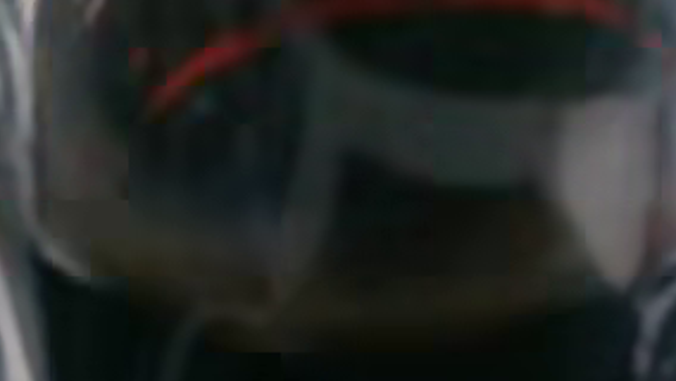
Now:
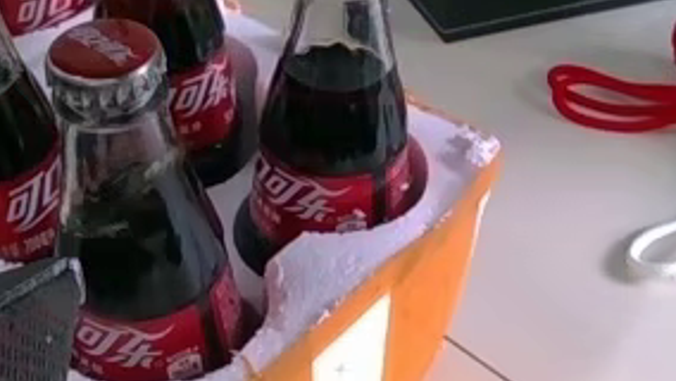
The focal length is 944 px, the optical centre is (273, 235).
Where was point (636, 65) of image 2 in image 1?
out of view
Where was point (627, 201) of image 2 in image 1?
out of view
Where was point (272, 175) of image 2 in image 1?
out of view
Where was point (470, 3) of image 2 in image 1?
out of view
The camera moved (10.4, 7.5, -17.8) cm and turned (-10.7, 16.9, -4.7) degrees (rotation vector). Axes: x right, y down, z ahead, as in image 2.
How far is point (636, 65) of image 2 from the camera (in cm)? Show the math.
In image 1: out of view, so can't triangulate
Depth by eye ~ 54.1 cm
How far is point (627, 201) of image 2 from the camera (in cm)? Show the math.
In image 1: out of view, so can't triangulate
Depth by eye ~ 45.2 cm
